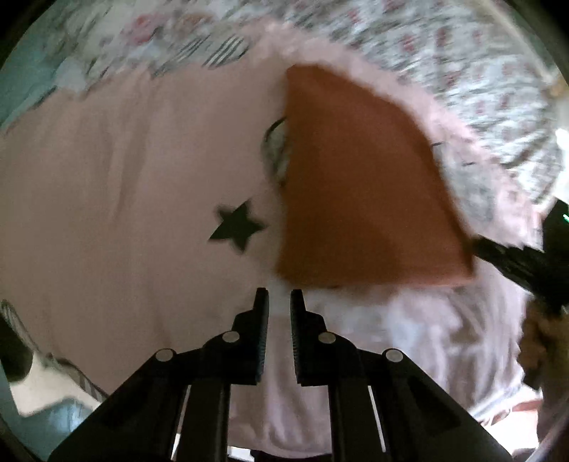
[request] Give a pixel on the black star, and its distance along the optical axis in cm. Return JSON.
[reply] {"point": [237, 227], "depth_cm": 16.2}
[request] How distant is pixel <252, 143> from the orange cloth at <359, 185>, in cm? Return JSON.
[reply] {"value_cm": 10.9}
